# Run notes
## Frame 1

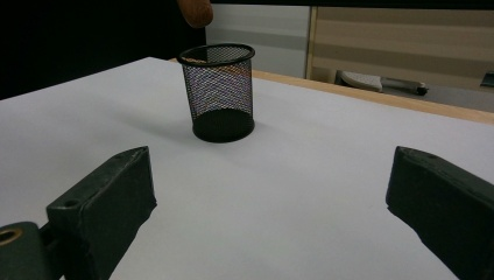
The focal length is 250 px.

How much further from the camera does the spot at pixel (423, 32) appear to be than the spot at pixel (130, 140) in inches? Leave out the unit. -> 32.1
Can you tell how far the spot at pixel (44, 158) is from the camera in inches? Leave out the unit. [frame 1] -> 11.7
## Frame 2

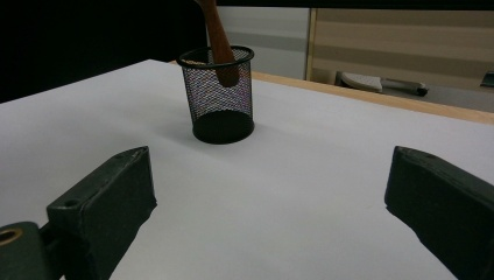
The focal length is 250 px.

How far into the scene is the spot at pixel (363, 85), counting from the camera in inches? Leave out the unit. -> 72.0
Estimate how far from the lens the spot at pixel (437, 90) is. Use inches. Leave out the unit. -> 73.4
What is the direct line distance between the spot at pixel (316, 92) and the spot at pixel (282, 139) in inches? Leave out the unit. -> 6.4
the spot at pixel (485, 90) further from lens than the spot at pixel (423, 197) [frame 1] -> yes
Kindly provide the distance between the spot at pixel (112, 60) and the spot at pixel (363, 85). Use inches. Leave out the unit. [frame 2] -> 63.7
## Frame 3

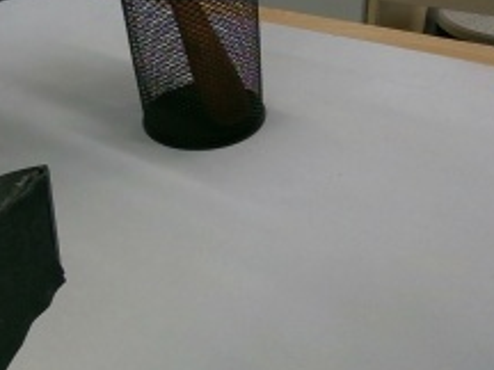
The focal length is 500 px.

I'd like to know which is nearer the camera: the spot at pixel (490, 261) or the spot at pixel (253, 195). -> spot at pixel (490, 261)
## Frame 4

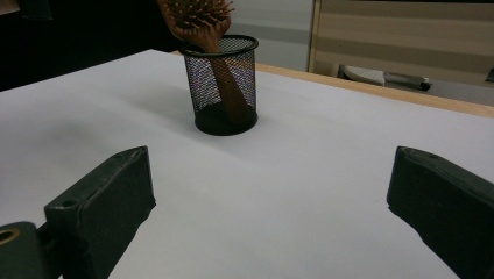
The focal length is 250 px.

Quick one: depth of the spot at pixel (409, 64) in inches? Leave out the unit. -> 48.9
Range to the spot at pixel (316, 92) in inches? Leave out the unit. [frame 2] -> 17.2
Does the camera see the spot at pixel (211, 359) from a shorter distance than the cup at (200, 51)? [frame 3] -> yes
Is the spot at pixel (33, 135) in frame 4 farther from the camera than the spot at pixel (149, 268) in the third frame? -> yes
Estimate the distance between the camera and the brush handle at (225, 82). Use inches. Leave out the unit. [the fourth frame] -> 10.9
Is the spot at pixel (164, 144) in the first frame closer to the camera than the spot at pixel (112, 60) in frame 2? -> yes
